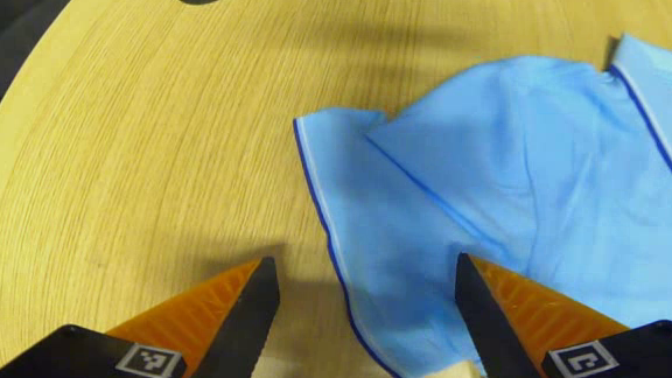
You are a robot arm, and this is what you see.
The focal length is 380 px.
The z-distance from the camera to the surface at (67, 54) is 21.6 centimeters.
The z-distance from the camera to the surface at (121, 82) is 20.7 centimeters.
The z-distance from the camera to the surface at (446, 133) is 18.9 centimeters.
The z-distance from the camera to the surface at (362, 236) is 17.5 centimeters.
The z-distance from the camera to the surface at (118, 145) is 19.4 centimeters.
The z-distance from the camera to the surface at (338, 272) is 17.2 centimeters.
